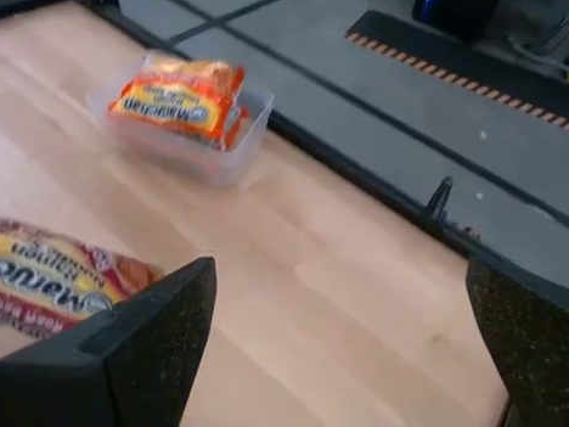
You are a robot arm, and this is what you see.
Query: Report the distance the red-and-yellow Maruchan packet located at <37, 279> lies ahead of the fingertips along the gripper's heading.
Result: 0.095m.
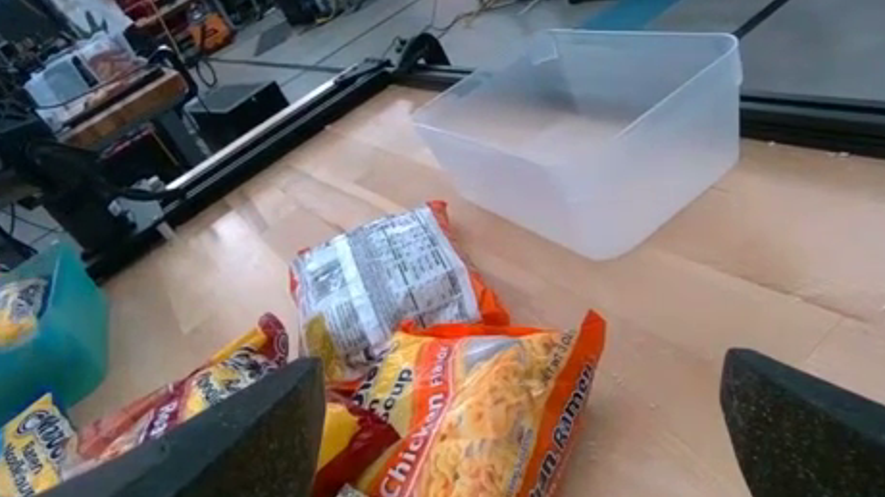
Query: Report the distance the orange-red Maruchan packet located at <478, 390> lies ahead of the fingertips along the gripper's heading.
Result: 0.110m.
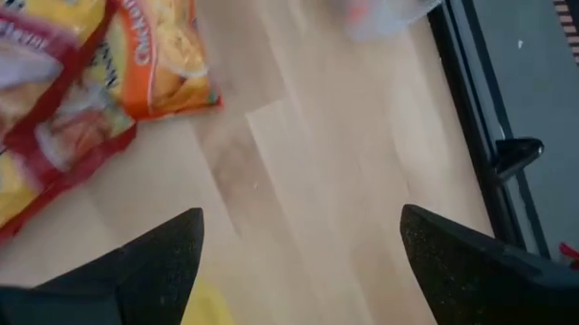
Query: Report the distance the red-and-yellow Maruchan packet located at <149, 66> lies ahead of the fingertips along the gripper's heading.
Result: 0.136m.
